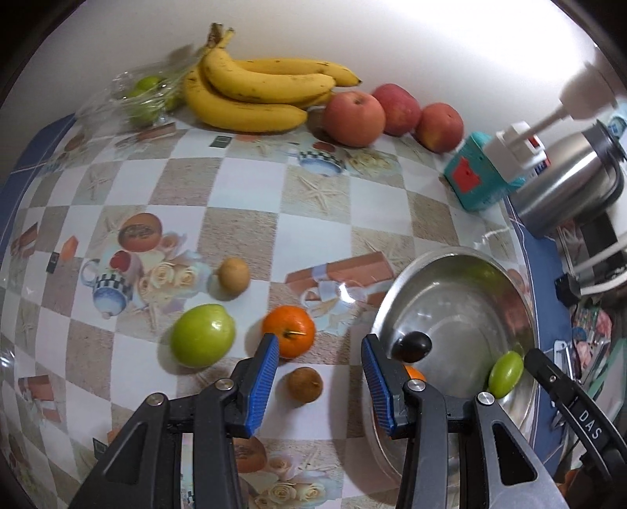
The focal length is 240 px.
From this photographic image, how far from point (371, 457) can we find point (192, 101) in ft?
1.340

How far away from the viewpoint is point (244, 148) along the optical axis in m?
0.225

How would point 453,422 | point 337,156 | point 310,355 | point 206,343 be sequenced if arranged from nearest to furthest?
point 453,422, point 206,343, point 310,355, point 337,156

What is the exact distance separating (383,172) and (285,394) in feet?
0.806

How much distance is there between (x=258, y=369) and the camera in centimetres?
8.5

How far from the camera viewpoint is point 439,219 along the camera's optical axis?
9.77 inches

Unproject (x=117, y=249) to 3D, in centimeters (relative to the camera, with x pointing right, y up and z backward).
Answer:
(-18.8, 2.5, -16.7)

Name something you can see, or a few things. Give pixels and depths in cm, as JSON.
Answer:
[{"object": "small brown fruit", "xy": [305, 384], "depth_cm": 14.9}, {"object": "green fruit", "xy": [203, 334], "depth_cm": 13.5}, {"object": "orange", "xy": [289, 331], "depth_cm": 15.0}]

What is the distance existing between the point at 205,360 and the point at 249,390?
3.24 inches

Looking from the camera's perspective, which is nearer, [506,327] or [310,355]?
[310,355]

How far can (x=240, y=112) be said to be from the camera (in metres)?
0.211

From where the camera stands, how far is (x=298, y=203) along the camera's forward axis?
21.4 centimetres

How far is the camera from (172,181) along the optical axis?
0.197 m

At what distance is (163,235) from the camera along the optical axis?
181 millimetres

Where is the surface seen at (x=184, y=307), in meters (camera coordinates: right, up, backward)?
(-0.105, -0.025, -0.168)

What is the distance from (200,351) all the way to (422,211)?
0.252m

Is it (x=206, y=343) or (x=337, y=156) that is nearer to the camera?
(x=206, y=343)

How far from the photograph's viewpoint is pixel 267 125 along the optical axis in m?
0.225
